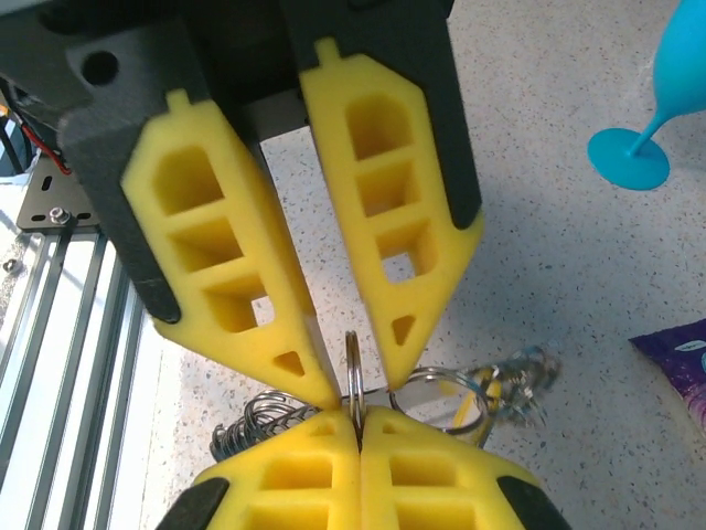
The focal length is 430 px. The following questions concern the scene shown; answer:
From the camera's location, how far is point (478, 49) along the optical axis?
47.3 centimetres

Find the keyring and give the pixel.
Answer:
(353, 359)

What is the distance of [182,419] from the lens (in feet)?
0.920

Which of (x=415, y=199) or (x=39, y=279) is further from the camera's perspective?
(x=39, y=279)

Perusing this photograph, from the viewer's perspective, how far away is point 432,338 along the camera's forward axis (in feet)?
1.027

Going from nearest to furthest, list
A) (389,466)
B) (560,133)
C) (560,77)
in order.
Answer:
(389,466) → (560,133) → (560,77)

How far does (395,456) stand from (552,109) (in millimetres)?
450

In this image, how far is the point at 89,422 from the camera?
0.281m

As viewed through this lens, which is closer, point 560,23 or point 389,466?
point 389,466

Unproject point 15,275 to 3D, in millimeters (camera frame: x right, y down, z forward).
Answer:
(-257, 5, 325)

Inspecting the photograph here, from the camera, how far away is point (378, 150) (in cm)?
8.6

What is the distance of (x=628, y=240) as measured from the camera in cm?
35.9

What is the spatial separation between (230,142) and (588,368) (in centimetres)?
31.3

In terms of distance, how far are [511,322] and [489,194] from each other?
11.9cm

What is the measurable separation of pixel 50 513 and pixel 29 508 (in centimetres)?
1.3

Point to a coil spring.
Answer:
(258, 425)

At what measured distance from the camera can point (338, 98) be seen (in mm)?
72

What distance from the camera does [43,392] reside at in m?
0.287

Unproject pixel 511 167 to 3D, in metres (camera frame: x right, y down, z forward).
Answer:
(0.143, -0.093, 0.393)
